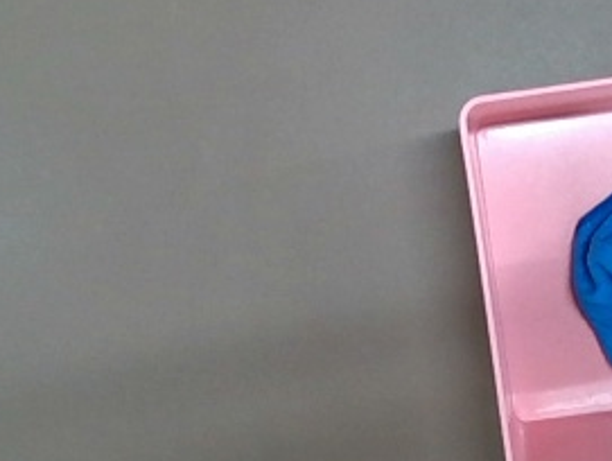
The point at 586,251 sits 58.6 centimetres from the camera.
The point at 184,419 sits 66.4 centimetres from the camera.
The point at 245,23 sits 63.4 centimetres from the camera.
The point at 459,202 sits 61.7 centimetres from the camera.
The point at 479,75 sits 60.8 centimetres from the camera.
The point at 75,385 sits 67.7 centimetres from the camera.
